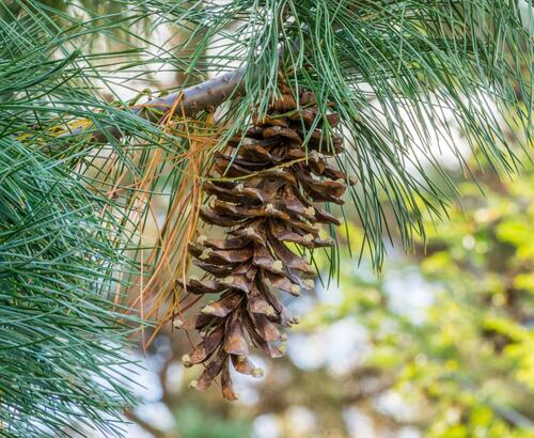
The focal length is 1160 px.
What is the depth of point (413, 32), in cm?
52.4
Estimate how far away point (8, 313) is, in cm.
44.0
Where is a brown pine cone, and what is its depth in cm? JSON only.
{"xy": [261, 235], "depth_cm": 51.8}
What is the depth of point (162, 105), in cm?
53.5
